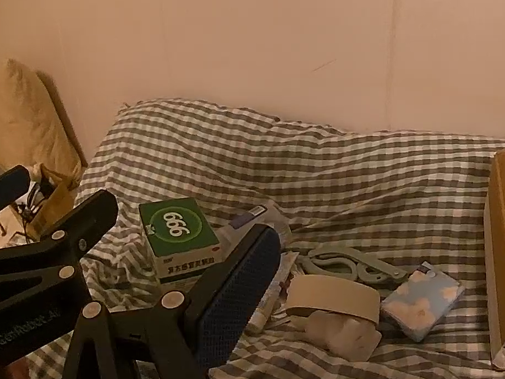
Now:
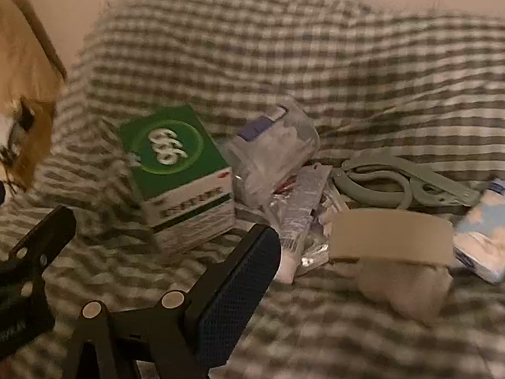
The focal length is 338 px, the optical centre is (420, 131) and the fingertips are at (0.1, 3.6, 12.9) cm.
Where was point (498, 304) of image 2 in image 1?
[417, 355]
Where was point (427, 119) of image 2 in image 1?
[375, 218]
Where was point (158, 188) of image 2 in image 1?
[167, 251]
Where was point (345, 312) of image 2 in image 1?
[291, 346]
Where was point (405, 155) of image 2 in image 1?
[356, 246]
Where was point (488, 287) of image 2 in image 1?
[414, 344]
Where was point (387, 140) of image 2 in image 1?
[343, 235]
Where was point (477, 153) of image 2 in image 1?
[413, 244]
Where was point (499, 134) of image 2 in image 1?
[432, 228]
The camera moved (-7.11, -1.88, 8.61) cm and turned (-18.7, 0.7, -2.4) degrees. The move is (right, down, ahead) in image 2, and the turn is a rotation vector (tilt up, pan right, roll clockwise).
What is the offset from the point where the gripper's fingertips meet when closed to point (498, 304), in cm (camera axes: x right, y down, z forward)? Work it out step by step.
Same point in image 1: (417, 355)
Lens distortion: too large to triangulate
Estimated depth ≈ 21.9 cm
Right of the camera ≈ 5.7 cm
Down from the camera ≈ 12.6 cm
Offset = (right, down, depth) − fingertips = (5.7, 12.6, 21.9) − (0.1, 3.6, 12.9) = (5.6, 9.0, 9.0) cm
Between the fingers? no
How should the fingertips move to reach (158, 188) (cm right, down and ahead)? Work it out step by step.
Same point in image 1: (167, 251)
Lens distortion: too large to triangulate
Estimated depth ≈ 18.3 cm
Right of the camera ≈ -18.5 cm
Down from the camera ≈ 4.0 cm
Offset = (right, down, depth) − fingertips = (-18.5, 4.0, 18.3) − (0.1, 3.6, 12.9) = (-18.6, 0.4, 5.4) cm
Between the fingers? no
